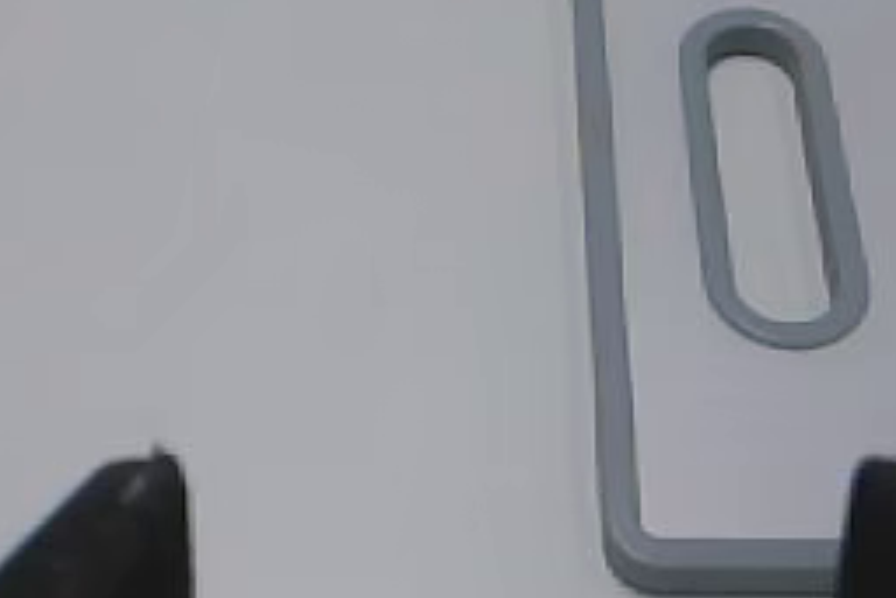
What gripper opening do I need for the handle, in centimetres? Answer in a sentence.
The physical width of the handle comes out to 4 centimeters.

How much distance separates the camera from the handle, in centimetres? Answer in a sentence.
The z-distance from the camera to the handle is 47 centimeters.

